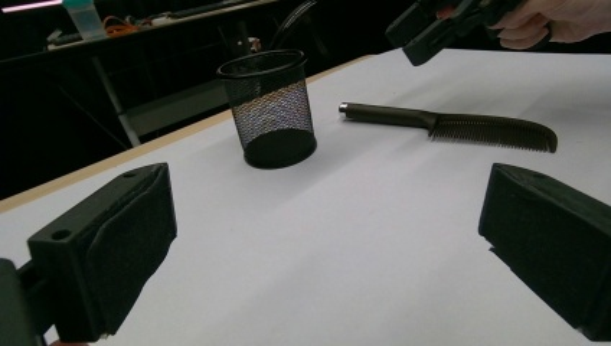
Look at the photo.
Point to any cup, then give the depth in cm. column 270, row 108, 29.6 centimetres
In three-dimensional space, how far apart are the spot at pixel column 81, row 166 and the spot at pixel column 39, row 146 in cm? 18.4
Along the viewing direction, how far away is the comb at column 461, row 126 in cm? 32.6
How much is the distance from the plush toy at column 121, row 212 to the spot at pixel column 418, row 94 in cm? not in this picture
